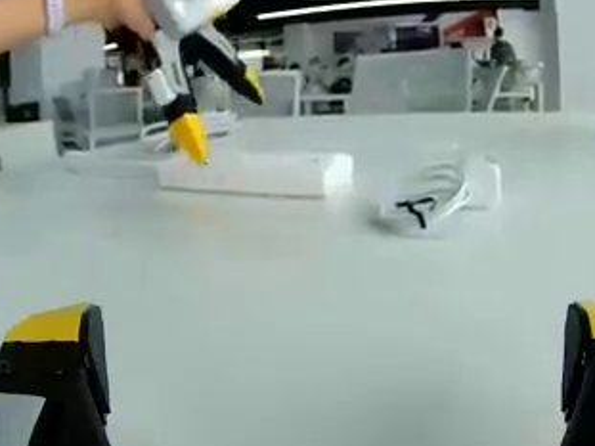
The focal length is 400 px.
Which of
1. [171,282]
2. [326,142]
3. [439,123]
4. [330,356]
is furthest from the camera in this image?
[439,123]

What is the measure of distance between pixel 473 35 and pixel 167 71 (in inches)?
185.57

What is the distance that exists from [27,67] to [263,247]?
16.148 feet

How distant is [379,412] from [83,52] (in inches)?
197.42

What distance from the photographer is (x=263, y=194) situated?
40.2 cm

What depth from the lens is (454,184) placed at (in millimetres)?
289

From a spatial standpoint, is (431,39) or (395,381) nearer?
(395,381)

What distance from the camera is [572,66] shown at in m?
2.226

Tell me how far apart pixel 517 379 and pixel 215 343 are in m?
0.123

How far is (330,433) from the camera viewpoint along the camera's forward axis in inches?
4.68

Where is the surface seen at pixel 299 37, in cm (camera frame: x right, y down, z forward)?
(-0.2, -229.8, 466.9)

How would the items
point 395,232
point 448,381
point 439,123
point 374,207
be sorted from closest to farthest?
point 448,381
point 395,232
point 374,207
point 439,123

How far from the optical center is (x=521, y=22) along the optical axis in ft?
12.148

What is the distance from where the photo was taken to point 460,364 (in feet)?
0.471

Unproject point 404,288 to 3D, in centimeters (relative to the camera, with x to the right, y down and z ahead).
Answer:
(5.6, 3.6, 21.0)

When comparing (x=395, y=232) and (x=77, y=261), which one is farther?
(x=395, y=232)

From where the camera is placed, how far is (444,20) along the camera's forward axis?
13.425 feet

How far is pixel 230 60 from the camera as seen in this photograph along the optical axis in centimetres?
43.1

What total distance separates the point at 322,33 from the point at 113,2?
475.7cm

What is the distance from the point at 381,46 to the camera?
4.415m

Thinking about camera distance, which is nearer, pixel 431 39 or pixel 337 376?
pixel 337 376

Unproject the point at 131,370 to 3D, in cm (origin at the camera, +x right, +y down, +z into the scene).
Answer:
(-6.8, 6.3, 15.0)

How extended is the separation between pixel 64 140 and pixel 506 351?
4.533 metres
